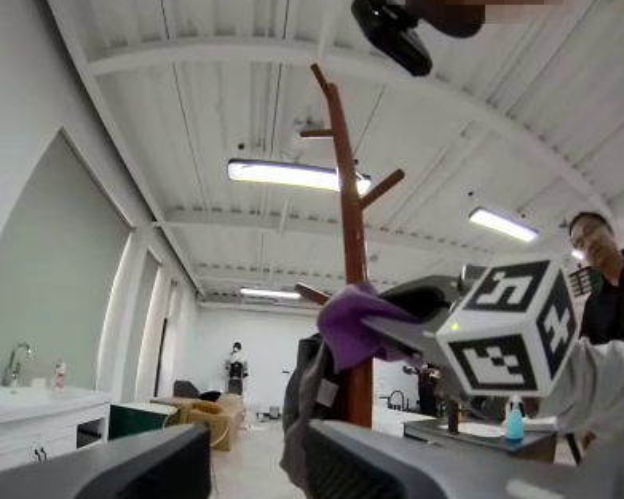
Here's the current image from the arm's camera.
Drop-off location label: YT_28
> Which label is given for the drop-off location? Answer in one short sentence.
The drop-off location label is YT_28.
> Check: the cloth at (355,322) nearer than 0.2 metres to camera? (Y/N)
N.
> Find the distance between pixel (412,241) and the camera.
3.39 metres.
> Determine whether pixel (163,294) is positioned at a distance of less than 8 metres from the camera. (Y/N)
Y.
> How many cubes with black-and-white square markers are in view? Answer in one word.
One
> Which is closer to where the photo was taken from, the pole at (348,238) or pixel (272,254)?
The pole at (348,238).
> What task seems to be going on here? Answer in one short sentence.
Clothes or cloths are being hung on, or taken off, a wooden coat stand.
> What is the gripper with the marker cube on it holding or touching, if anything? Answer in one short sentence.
It is touching a purple cloth by the wooden stand.
